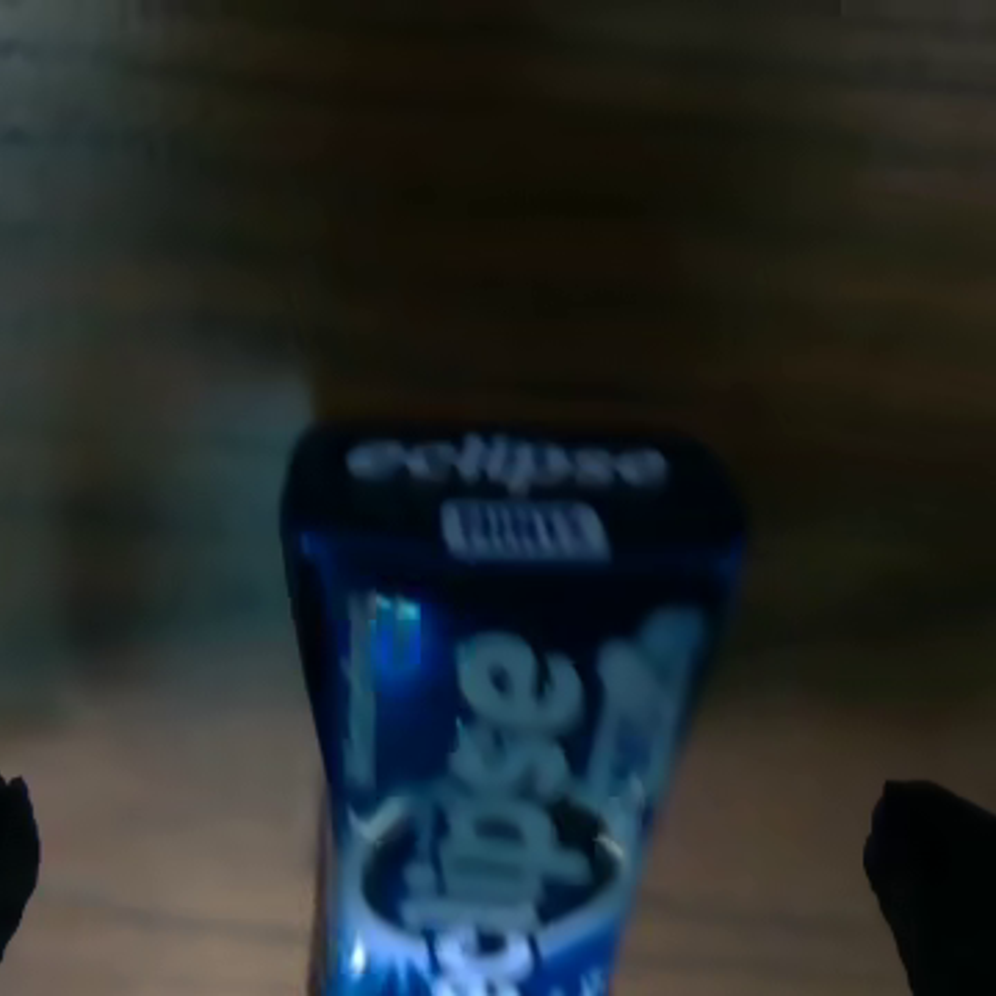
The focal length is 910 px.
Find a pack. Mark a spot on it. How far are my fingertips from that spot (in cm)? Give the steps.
Where the fingertips would meet: at (462, 785), depth ≈ 9.9 cm
Pack: at (507, 731), depth ≈ 8.1 cm
Forward = object depth − fingertip depth = 8.1 − 9.9 = -1.8 cm
Right of the fingertips ≈ 0.4 cm
Down from the fingertips ≈ -1.0 cm
Straight-line distance = √(forward² + right² + down²) = √((-1.8)² + 0.4² + (-1.0)²) = 2.1 cm
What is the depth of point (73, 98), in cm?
7.4
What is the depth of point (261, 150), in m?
0.077
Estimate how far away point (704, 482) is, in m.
0.085
